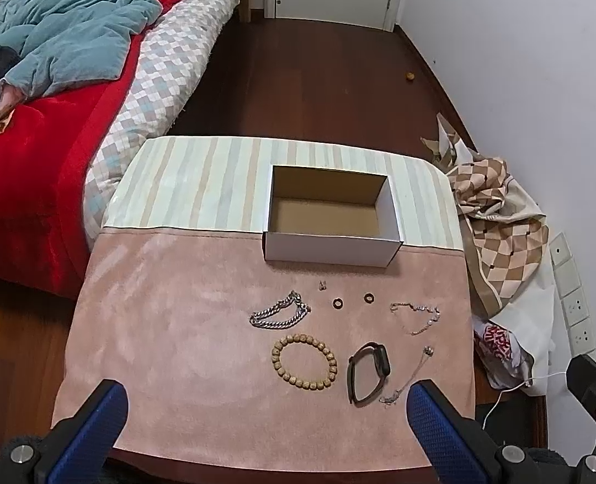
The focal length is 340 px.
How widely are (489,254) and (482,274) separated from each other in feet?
0.260

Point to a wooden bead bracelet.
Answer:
[305,363]

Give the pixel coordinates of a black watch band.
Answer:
[368,374]

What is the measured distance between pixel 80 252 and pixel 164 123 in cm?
33.1

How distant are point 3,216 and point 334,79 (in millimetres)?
1585

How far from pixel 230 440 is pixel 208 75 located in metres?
1.682

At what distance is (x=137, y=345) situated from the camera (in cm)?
38.8

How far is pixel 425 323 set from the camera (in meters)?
0.448

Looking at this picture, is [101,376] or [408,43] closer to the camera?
[101,376]

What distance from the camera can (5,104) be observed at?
22.56 inches

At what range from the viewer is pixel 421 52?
1787mm

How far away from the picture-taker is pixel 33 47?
686mm

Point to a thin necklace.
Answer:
[407,378]

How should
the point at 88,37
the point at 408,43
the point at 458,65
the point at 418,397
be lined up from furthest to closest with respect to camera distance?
1. the point at 408,43
2. the point at 458,65
3. the point at 88,37
4. the point at 418,397

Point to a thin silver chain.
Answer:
(416, 316)

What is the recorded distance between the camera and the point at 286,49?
1779 mm

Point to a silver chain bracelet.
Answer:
(281,313)

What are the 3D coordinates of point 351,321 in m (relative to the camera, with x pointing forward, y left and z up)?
(0.439, -0.072, -0.105)

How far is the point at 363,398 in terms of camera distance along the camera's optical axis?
15.04 inches

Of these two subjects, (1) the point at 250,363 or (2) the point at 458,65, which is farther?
(2) the point at 458,65

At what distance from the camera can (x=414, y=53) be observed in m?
1.880

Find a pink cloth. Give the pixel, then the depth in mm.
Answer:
(175, 350), 392 mm

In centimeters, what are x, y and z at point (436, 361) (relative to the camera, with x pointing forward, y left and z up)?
(41.8, -19.4, -15.9)
